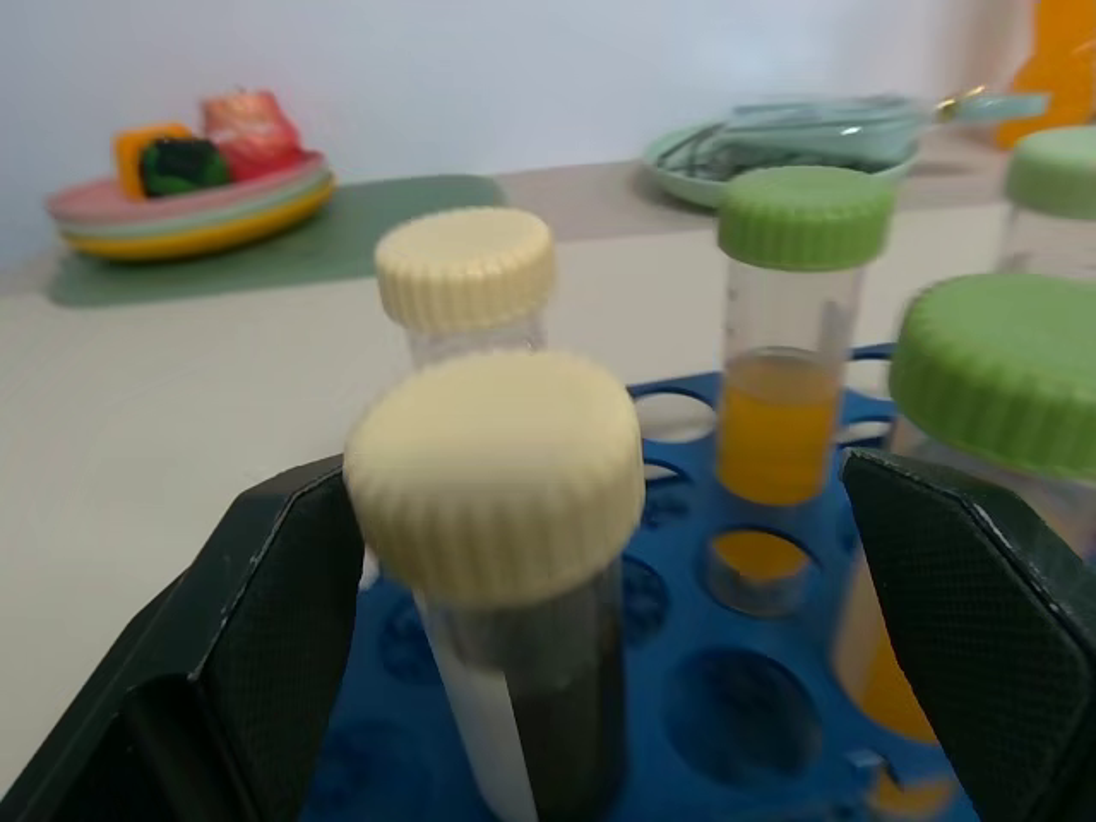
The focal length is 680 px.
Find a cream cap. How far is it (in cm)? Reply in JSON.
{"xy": [492, 475], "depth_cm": 6.8}
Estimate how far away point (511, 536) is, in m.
0.066
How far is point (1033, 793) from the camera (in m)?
0.062
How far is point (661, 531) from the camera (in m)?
0.164
